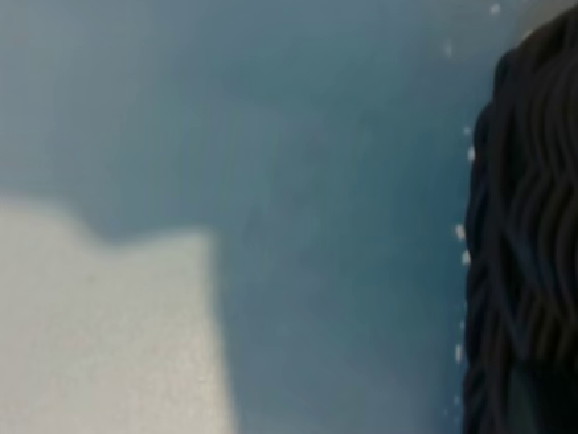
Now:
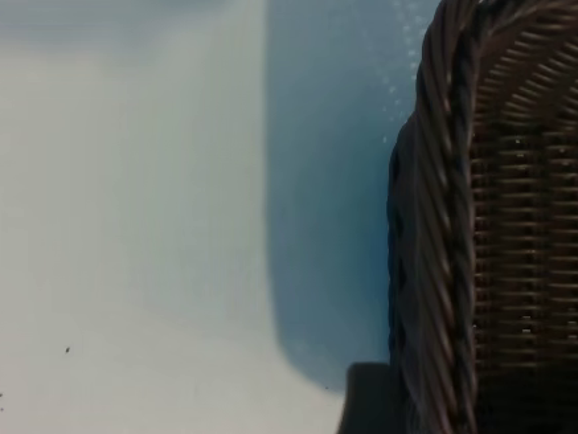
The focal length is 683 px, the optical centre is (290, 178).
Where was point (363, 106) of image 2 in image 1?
out of view
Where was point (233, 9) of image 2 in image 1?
out of view
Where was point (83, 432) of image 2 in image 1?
out of view
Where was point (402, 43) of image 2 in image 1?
out of view
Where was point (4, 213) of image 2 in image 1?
out of view
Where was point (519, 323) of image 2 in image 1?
out of view
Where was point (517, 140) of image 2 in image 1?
out of view
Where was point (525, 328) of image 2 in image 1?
out of view
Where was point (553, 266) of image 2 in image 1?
out of view
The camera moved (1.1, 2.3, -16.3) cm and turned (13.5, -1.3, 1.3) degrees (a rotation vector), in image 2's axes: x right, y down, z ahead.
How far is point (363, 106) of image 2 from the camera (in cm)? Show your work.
Same point in image 1: out of view, so can't triangulate
Depth by eye: about 32.2 cm
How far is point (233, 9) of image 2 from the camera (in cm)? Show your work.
Same point in image 1: out of view, so can't triangulate
Depth by eye: about 31.2 cm
